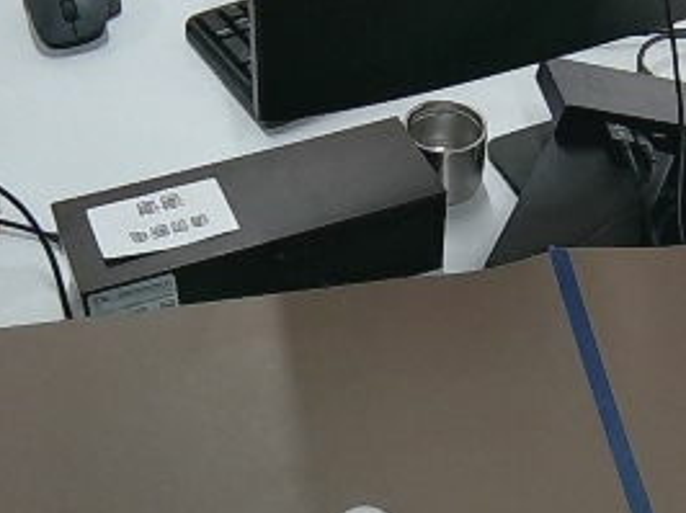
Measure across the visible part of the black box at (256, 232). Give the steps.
True span ≈ 22.4 cm
Edge pixels: (75, 278), (441, 186)
Span in pixels = √((441 - 75)² + (278 - 186)²) = 377 px
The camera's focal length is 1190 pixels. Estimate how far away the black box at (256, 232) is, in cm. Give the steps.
Distance from the camera = focal length · true span / span in pixels = 1190 · 22.4 / 377 = 70.7 cm
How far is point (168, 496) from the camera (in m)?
0.542
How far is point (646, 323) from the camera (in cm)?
62.2
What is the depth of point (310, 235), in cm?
71.3
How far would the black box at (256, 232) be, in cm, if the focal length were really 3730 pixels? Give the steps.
Distance from the camera = focal length · true span / span in pixels = 3730 · 22.4 / 377 = 221.6 cm
